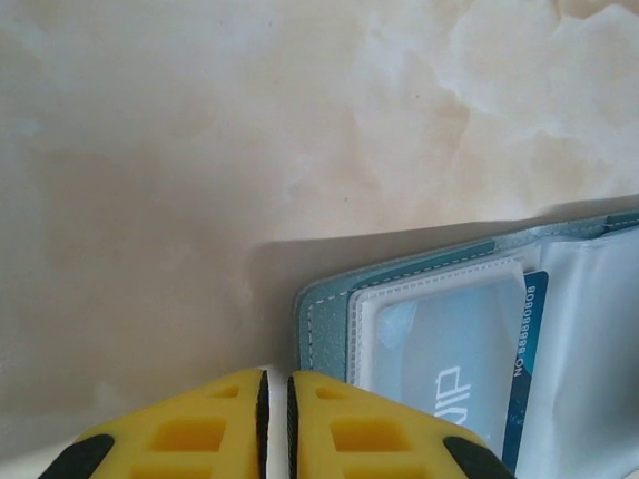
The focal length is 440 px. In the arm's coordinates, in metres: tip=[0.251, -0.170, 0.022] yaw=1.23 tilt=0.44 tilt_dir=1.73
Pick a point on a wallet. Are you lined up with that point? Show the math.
Wallet: pixel (503, 335)
Where the gripper would land: (262, 367)
Error right in the picture ≈ 0.062 m
Error up in the picture ≈ 0.002 m
Picture right, in the arm's axes = (cos(yaw), sin(yaw)) = (cos(1.23), sin(1.23)) = (0.334, 0.942)
Picture up, in the arm's axes = (-sin(yaw), cos(yaw)) = (-0.942, 0.334)
Move = error right * picture right + error up * picture up = 0.062 * (0.334, 0.942) + 0.002 * (-0.942, 0.334) = (0.019, 0.059) m
New position = tip + move = (0.251, -0.170) + (0.019, 0.059) = (0.270, -0.111) m
Length of the move = sqrt(0.019^2 + 0.059^2) = 0.062 m
Lined up (within 0.02 m)? 0.062 >= 0.02, so no
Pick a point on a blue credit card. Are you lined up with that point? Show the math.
Blue credit card: pixel (536, 280)
Where the gripper would land: (262, 367)
Error right in the picture ≈ 0.072 m
Error up in the picture ≈ 0.016 m
Picture right, in the arm's axes = (cos(yaw), sin(yaw)) = (cos(1.23), sin(1.23)) = (0.334, 0.942)
Picture up, in the arm's axes = (-sin(yaw), cos(yaw)) = (-0.942, 0.334)
Move = error right * picture right + error up * picture up = 0.072 * (0.334, 0.942) + 0.016 * (-0.942, 0.334) = (0.009, 0.073) m
New position = tip + move = (0.251, -0.170) + (0.009, 0.073) = (0.260, -0.097) m
Length of the move = sqrt(0.009^2 + 0.073^2) = 0.074 m
Lined up (within 0.02 m)? 0.074 >= 0.02, so no
